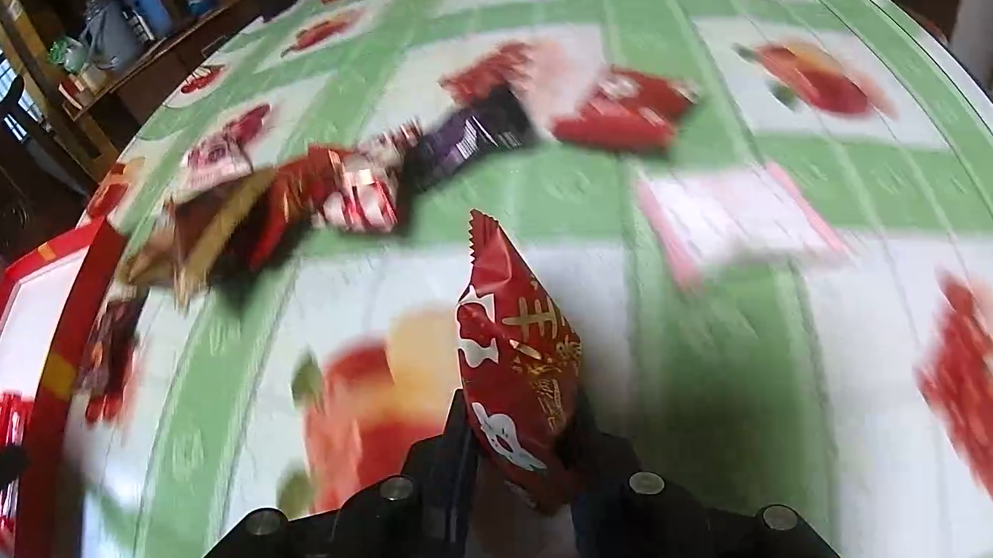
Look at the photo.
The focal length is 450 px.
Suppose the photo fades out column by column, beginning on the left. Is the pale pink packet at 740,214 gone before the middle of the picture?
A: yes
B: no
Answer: B
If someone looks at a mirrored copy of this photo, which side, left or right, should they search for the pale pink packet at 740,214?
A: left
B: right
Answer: A
